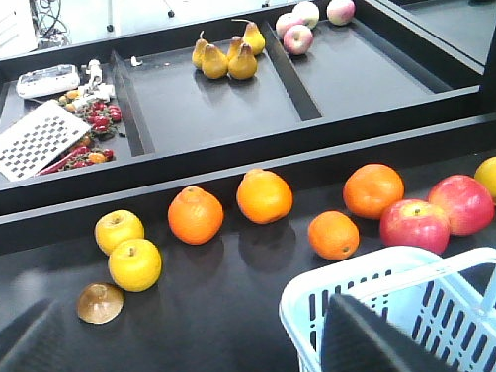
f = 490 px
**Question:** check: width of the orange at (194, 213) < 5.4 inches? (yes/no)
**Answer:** yes

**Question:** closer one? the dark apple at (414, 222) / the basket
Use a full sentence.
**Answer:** Checking the dark apple at (414, 222) against the basket, the one with less depth is the basket.

